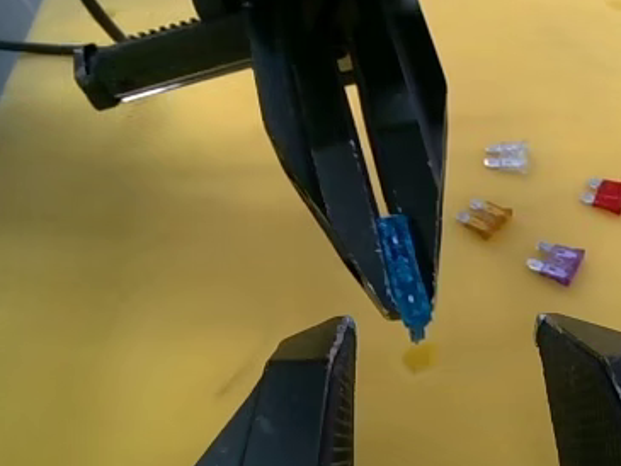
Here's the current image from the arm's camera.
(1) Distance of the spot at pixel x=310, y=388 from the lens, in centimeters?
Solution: 7.3cm
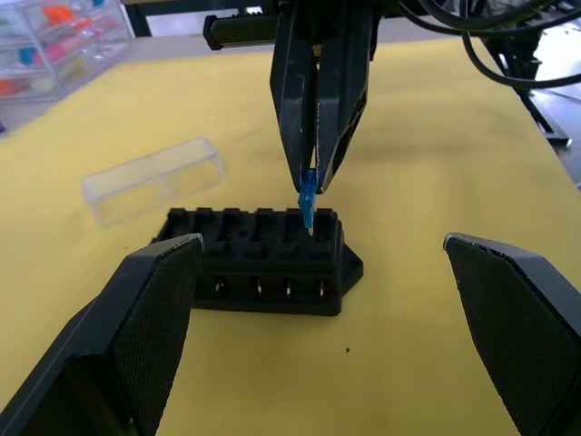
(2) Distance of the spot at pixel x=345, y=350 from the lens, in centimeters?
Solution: 14.6cm
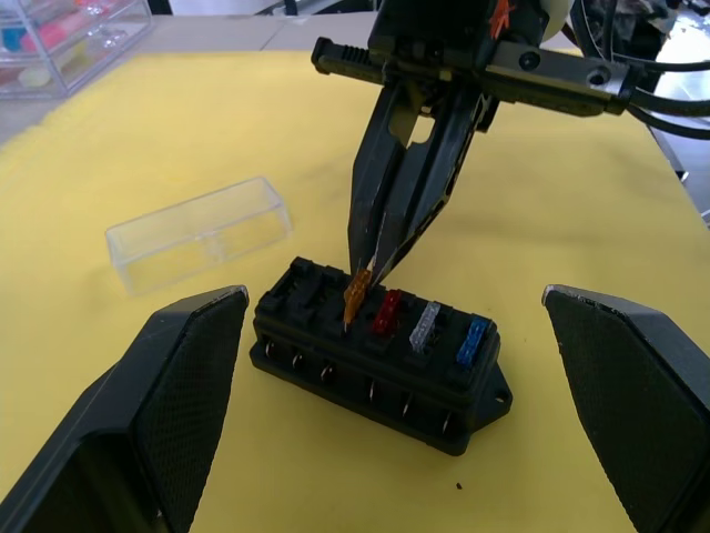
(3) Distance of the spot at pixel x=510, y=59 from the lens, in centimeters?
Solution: 13.2cm
